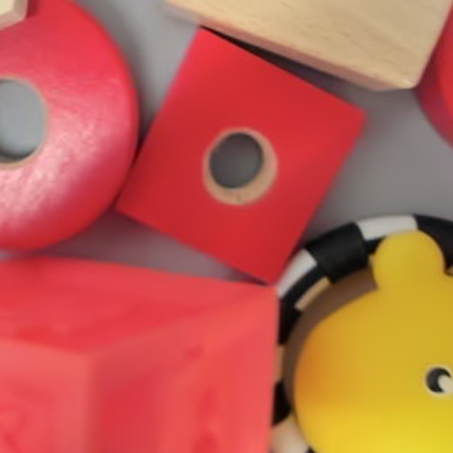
1. If things can only be pushed leftward in the camera's view, which of the yellow rubber bear or the red holed square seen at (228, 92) should be pushed to widen the gap between them?
the red holed square
2. Treated as a south-up map, would the yellow rubber bear lie to the south of the red holed square?
no
3. If x-coordinates increased from the right edge toward the left edge, would the red holed square have a lower x-coordinate than the yellow rubber bear?
no
